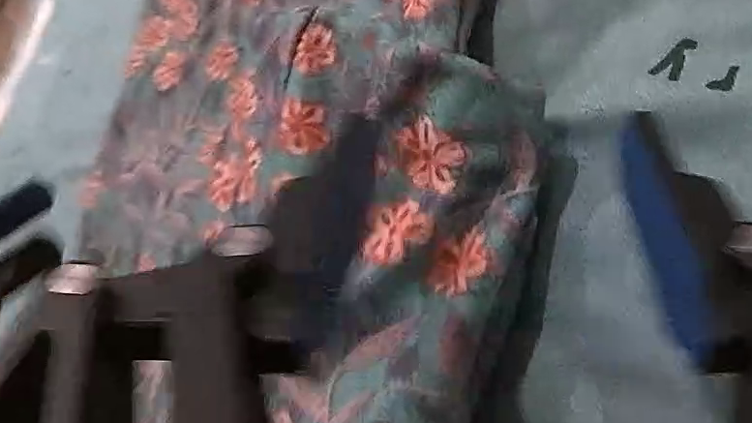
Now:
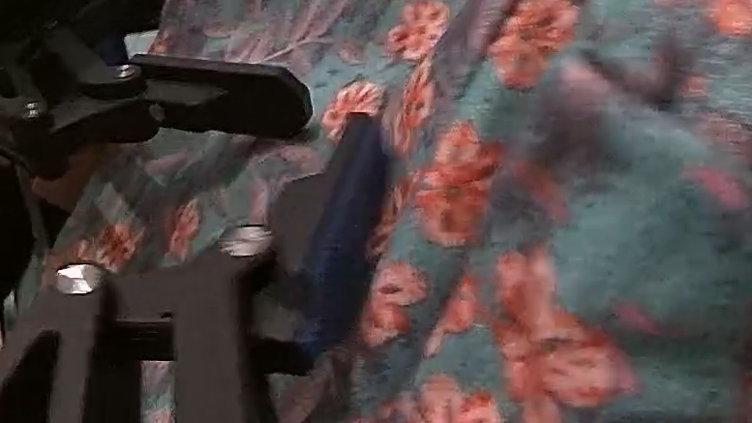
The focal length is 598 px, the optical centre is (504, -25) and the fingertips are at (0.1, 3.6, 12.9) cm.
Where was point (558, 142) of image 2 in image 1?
[348, 91]
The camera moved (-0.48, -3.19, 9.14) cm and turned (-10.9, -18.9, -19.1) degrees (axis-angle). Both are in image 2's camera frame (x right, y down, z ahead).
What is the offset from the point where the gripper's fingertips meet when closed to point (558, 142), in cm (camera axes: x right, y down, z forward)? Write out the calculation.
Match in image 1: (348, 91)
Lens distortion: small
Without the rotation = (348, 91) rotated by (10.9, 18.9, 19.1) degrees = (537, -48)
Parallax in y = -48 − 142 = -190 px
Pixels from centre = -48 − (-25) = -23 px
Depth = (focal length × move down − pixels from centre × move ahead) / parallax = (598 × (-3.19) − (-23) × 9.14) / (-190) = (-1907.62 − (-210.22)) / (-190) = -1697.4 / (-190) = 8.9 cm
Right of the camera = (x − centre x) × depth / focal length = (558 − 504) × 8.9 / 598 = 0.8 cm
Down from the camera = (y − centre y) × depth / focal length = (142 − (-25)) × 8.9 / 598 = 2.5 cm
From the fingertips = (right, down, depth) − fingertips = (0.8, 2.5, 8.9) − (0.1, 3.6, 12.9) = (0.7, -1.1, -4.0) cm
Between the fingers? no
